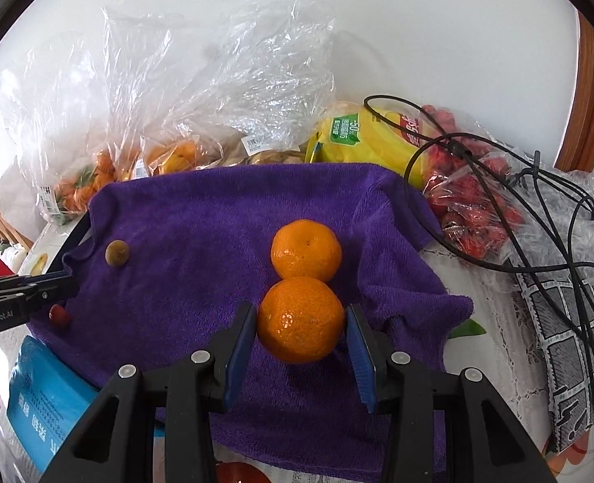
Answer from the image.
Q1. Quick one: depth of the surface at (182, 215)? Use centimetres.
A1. 24.0

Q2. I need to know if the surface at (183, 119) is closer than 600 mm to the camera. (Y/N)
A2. Y

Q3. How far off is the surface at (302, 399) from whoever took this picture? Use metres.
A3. 0.116

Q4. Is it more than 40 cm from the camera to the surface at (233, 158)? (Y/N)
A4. N

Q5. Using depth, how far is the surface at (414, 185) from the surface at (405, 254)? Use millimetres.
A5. 90

